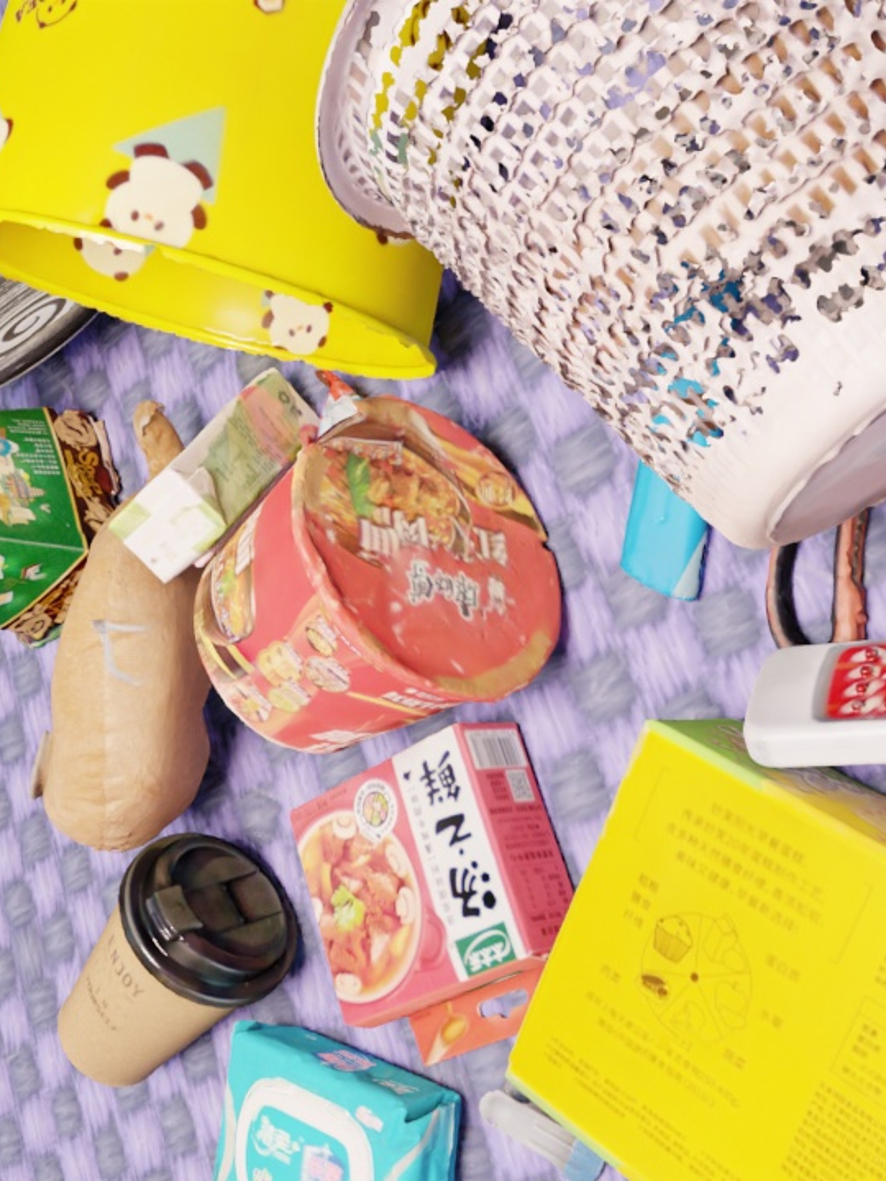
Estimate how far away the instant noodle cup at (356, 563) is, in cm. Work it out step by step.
Edge pixels: (466, 429), (273, 742)
Actual size across the line of sight: about 15.9 cm
Size in pixels = sqrt((466 - 273)^2 + (742 - 429)^2) = 368 px
Focal length: about 1510 px
Depth = focal length * actual size / size in pixels = 1510 * 15.9 / 368 = 65.2 cm
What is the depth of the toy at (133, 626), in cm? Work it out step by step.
Edge pixels: (162, 406), (82, 846)
Actual size across the line of sight: about 22.3 cm
Size in pixels = sqrt((162 - 82)^2 + (846 - 406)^2) = 447 px
Depth = focal length * actual size / size in pixels = 1510 * 22.3 / 447 = 75.3 cm
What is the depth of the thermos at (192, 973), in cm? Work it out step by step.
Edge pixels: (57, 1029), (277, 879)
Actual size across the line of sight: about 13.4 cm
Size in pixels = sqrt((277 - 57)^2 + (1029 - 879)^2) = 266 px
Depth = focal length * actual size / size in pixels = 1510 * 13.4 / 266 = 76.1 cm
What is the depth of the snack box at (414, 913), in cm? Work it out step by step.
Edge pixels: (392, 755), (490, 1044)
Actual size across the line of sight: about 13.4 cm
Size in pixels = sqrt((490 - 392)^2 + (1044 - 755)^2) = 305 px
Depth = focal length * actual size / size in pixels = 1510 * 13.4 / 305 = 66.3 cm
